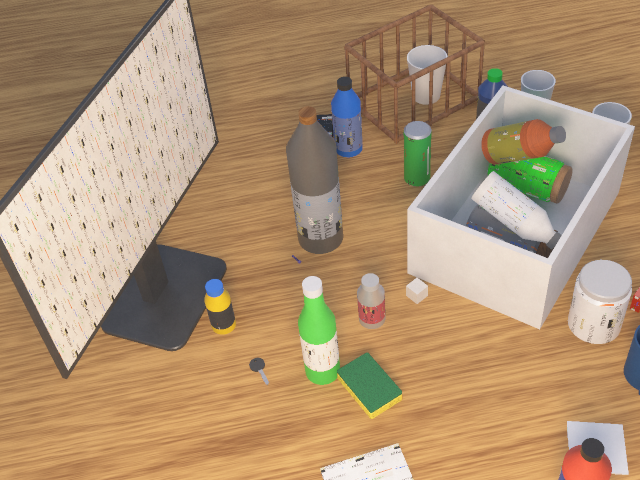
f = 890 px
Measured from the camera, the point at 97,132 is 1.30 m away.
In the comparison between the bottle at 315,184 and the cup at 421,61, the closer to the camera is the bottle.
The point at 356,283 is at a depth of 1.63 m.
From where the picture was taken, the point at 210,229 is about 1.75 m away.
